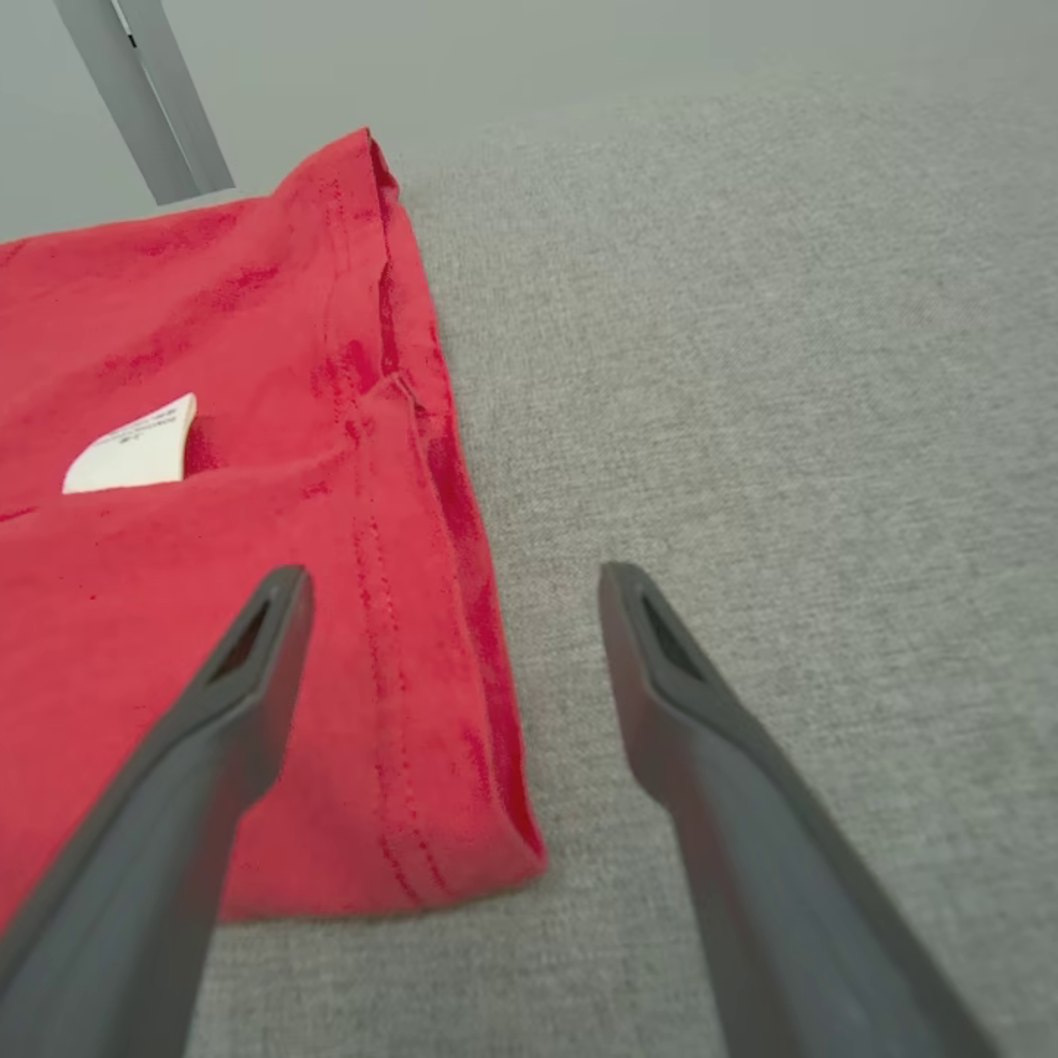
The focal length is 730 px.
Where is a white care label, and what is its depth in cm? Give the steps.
Location: (137, 457)
Edges: (68, 493), (187, 435)
Size in the image = sqrt((187 - 68)^2 + (493 - 435)^2) = 132 px
Physical size ≈ 3.0 cm
Depth = focal length * physical size / size in the image = 730 * 3.0 / 132 = 16.6 cm
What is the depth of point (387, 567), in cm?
12.9
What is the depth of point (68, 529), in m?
0.157
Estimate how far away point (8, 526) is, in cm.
16.4
